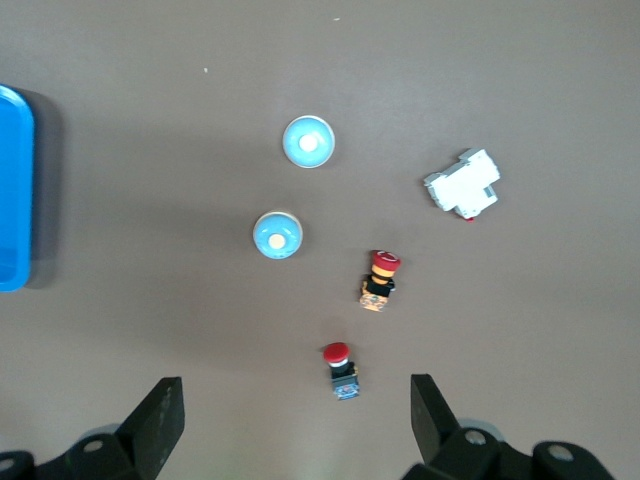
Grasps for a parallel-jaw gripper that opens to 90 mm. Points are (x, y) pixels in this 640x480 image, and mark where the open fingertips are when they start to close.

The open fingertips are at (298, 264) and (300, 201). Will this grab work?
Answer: No

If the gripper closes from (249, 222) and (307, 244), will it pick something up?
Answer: Yes

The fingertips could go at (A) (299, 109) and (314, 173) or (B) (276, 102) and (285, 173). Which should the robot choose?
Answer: A

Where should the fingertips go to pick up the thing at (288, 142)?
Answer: [[285, 117], [332, 164]]

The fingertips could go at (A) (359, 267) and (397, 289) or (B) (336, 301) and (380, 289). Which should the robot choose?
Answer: A

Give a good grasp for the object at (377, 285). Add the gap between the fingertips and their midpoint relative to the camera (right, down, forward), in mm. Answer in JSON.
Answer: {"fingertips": [[359, 273], [399, 284]], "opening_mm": 58, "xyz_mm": [79, 52, 535]}

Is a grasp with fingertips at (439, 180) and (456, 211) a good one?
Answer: No

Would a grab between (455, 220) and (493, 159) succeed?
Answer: Yes

